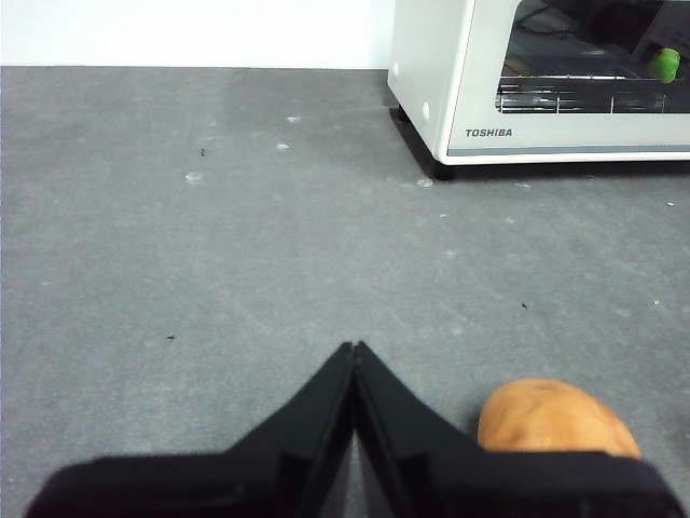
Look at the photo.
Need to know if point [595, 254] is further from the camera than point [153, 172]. no
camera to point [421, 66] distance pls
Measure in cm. 45.4 centimeters
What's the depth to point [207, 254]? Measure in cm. 34.6 centimeters
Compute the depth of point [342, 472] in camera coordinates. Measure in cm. 10.3 centimeters
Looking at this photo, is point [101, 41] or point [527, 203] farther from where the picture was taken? point [101, 41]
